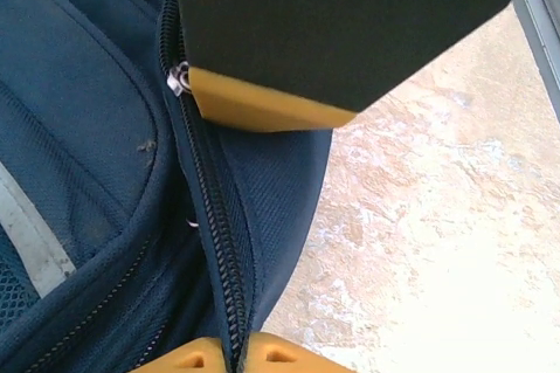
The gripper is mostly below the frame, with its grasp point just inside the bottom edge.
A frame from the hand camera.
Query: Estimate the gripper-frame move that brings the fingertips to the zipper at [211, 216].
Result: 0.6 cm left / 3.0 cm up / 0.7 cm forward
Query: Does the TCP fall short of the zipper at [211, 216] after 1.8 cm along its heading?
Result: no
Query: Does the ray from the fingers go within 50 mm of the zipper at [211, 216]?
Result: yes
